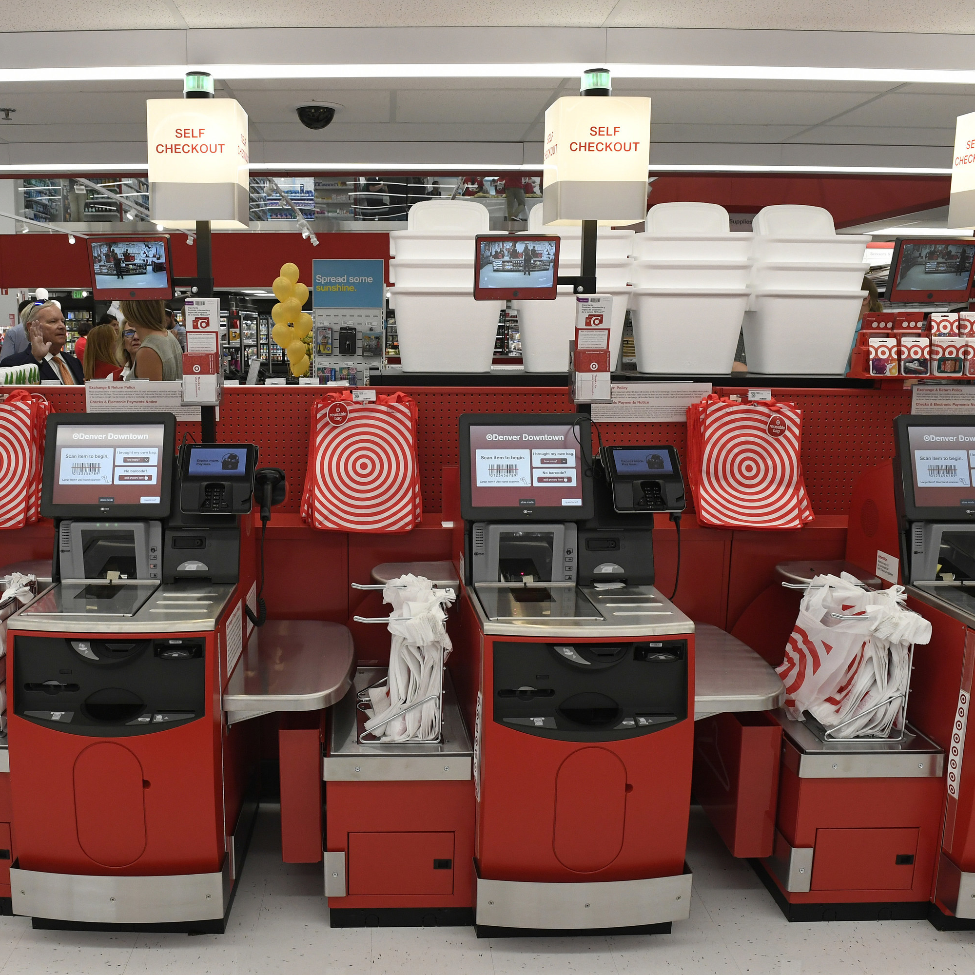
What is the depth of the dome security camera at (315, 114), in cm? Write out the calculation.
Endpoints: (296, 112), (335, 112)
Real size ≈ 27.1 cm
Size in the image = 335 - 296 = 39 px
Focal length ≈ 880 px
Depth = focal length · real size / size in the image = 880 · 27.1 / 39 = 611.5 cm
